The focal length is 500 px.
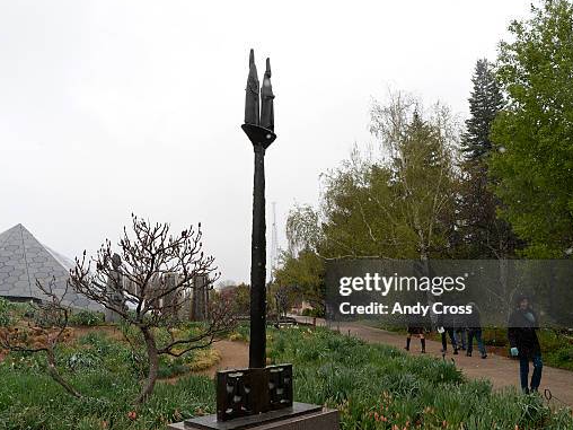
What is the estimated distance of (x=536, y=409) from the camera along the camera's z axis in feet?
19.1

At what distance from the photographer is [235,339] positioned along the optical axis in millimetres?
17991

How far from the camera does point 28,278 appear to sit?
1066 inches

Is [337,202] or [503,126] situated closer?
[503,126]

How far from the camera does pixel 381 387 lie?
6963mm

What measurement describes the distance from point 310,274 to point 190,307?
7137mm

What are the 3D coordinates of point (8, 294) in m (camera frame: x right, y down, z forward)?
(-14.78, 4.20, 25.71)

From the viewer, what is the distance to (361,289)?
28.4m

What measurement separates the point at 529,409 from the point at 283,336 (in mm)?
11866

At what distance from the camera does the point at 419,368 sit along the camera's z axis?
31.1 ft

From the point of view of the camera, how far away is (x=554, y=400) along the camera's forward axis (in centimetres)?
919

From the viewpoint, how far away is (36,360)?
1110 cm

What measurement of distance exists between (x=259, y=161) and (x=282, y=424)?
2.05 meters

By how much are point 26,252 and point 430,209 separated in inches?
914

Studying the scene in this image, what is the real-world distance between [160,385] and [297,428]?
15.5ft

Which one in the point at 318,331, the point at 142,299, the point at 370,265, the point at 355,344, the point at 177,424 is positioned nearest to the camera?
the point at 177,424

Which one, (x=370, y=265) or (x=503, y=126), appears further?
(x=370, y=265)

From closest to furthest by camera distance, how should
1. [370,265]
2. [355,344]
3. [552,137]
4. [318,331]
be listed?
[552,137] < [355,344] < [318,331] < [370,265]

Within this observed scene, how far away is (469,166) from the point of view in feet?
95.7

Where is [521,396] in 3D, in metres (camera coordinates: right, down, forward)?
(2.94, 2.28, 6.35)

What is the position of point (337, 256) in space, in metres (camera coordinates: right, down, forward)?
(2.65, 2.17, 25.87)

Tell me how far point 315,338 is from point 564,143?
932 centimetres

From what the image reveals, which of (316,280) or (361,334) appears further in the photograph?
(316,280)
